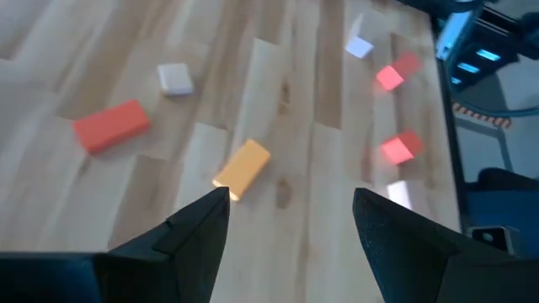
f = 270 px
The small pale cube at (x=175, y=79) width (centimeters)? 3.2 cm
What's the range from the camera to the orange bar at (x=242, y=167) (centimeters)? 27.6 cm
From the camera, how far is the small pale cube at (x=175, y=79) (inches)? 11.3 in
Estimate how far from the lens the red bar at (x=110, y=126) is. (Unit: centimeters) 25.0 cm
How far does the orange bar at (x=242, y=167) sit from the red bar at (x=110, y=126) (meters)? 0.128 m
